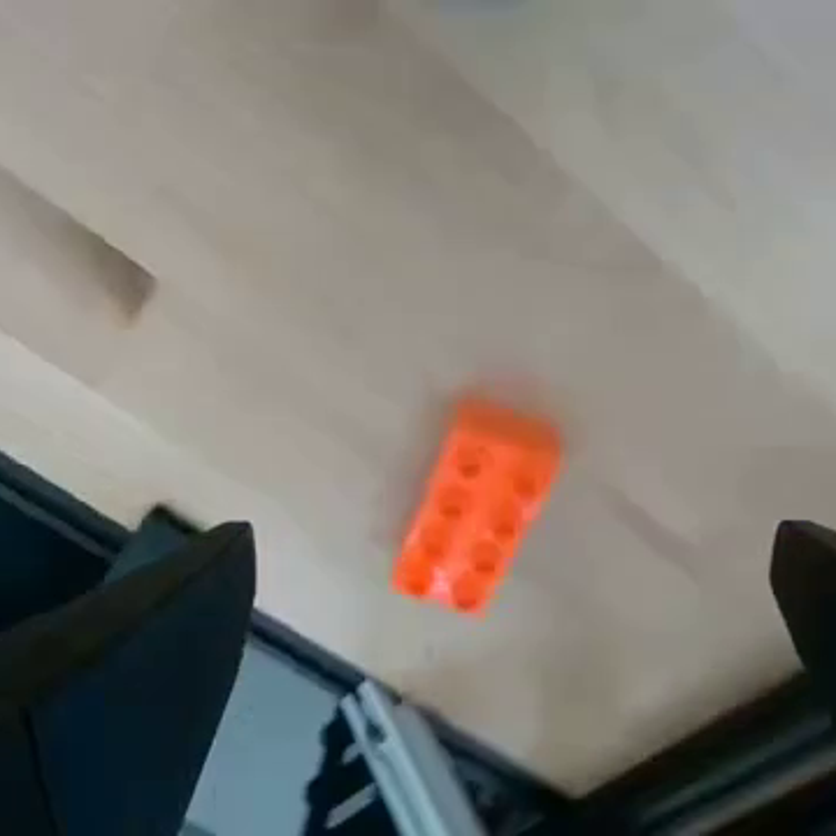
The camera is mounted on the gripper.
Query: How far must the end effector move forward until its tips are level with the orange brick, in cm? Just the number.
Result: 9.7
